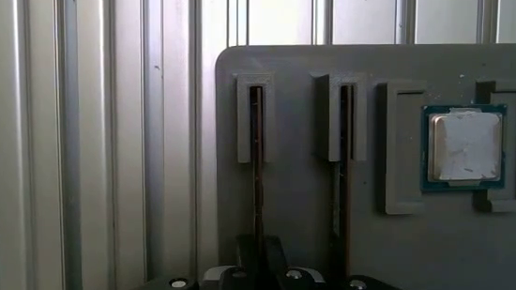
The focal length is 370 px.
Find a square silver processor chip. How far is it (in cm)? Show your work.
Location: (466, 135)
Opposite edges: (465, 108), (465, 183)
Size in the image = 183 − 108 = 75 px
Actual size ≈ 3.2 cm
Distance = focal length × actual size / size in the image = 370 × 3.2 / 75 = 15.8 cm
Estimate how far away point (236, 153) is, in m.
0.164
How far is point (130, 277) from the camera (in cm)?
17.7
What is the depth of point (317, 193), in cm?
16.7
